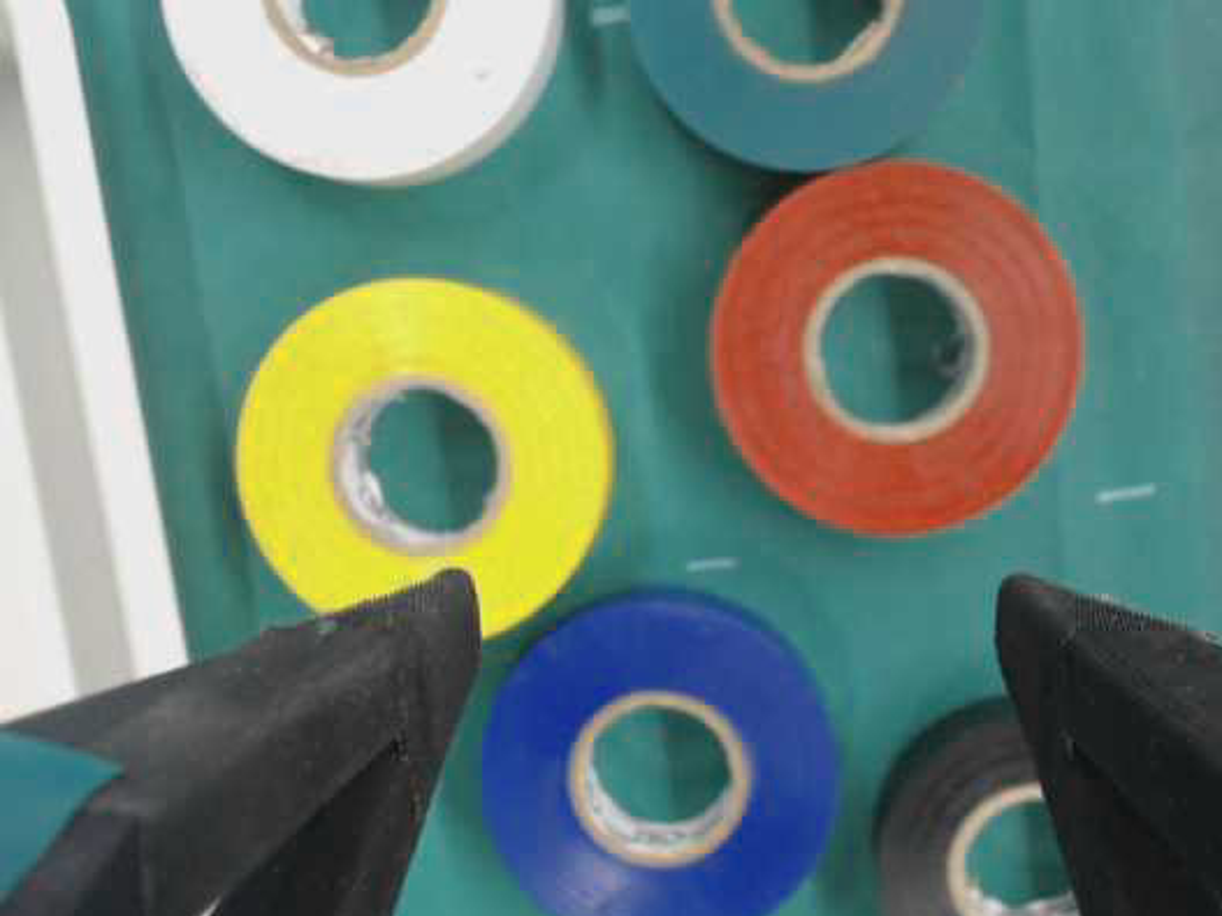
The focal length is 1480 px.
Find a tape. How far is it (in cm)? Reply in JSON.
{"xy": [388, 337], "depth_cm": 29.8}
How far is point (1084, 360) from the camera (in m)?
0.317
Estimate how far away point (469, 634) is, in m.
0.163
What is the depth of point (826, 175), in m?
0.293
